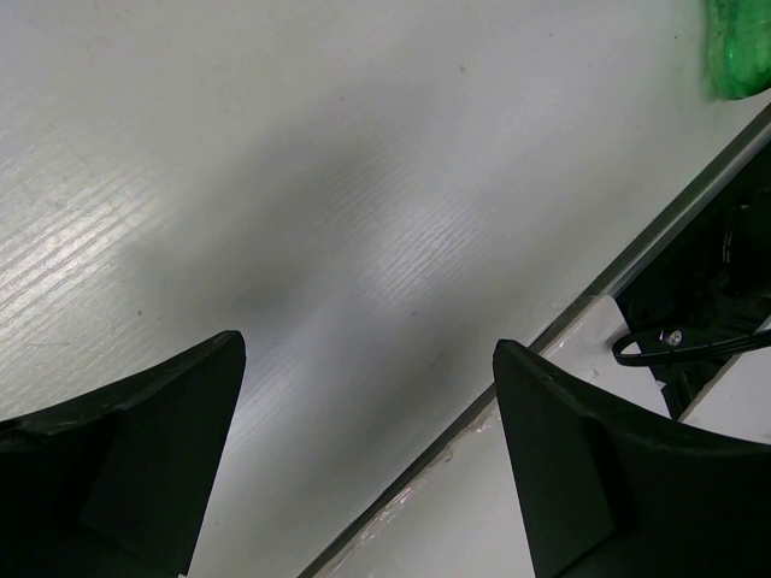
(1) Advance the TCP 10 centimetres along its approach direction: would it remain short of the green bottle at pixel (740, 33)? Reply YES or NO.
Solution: YES
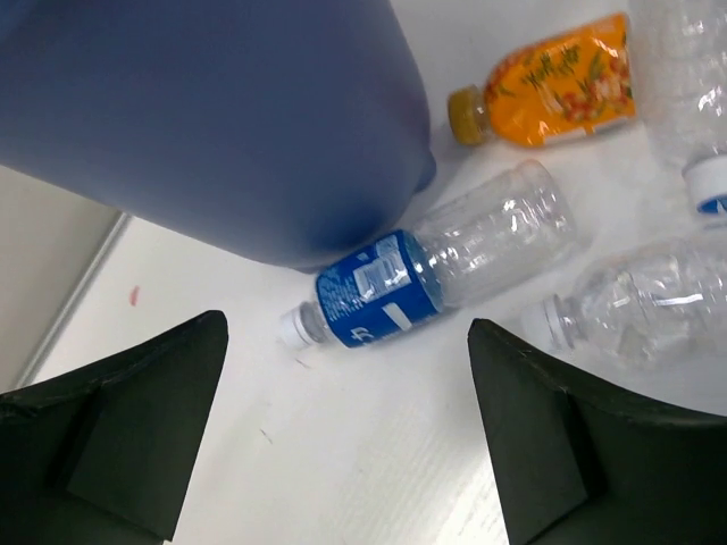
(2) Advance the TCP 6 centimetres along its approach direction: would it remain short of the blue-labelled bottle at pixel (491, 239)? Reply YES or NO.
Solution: YES
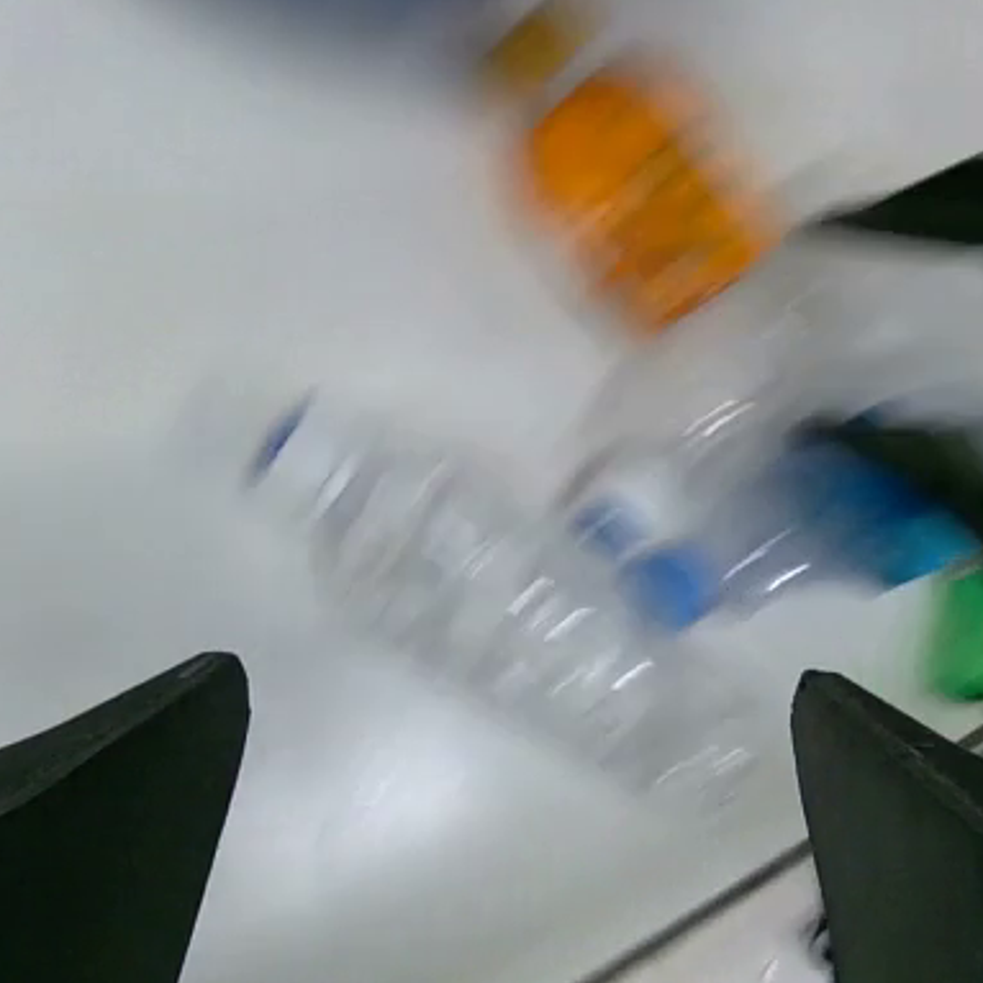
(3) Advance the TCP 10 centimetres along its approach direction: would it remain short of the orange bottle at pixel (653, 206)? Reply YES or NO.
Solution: YES
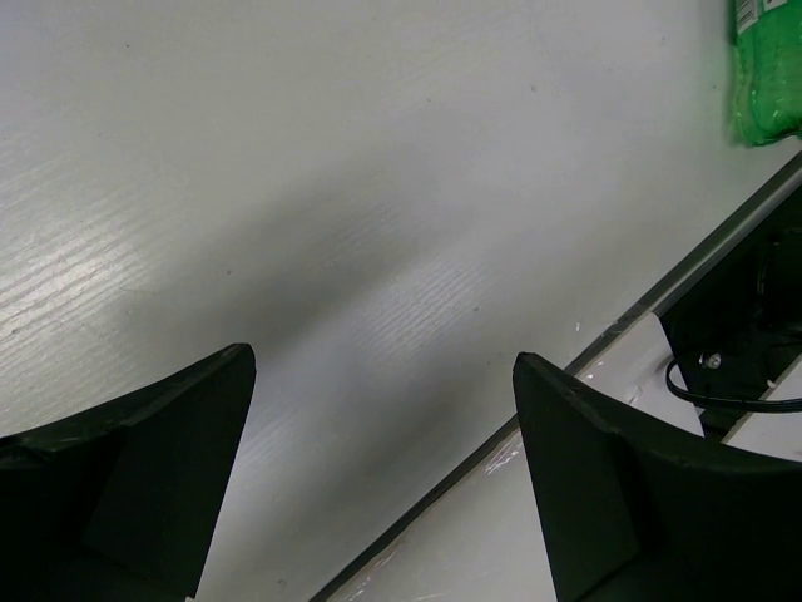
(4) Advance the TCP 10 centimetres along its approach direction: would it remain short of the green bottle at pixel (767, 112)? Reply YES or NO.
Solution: YES
